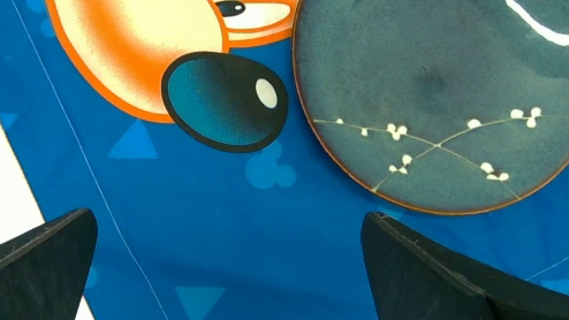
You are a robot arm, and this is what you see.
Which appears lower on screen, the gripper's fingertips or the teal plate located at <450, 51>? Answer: the gripper's fingertips
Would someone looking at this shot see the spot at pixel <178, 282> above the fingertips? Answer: no
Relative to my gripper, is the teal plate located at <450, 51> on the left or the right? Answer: right
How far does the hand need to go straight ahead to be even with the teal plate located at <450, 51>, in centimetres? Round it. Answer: 18
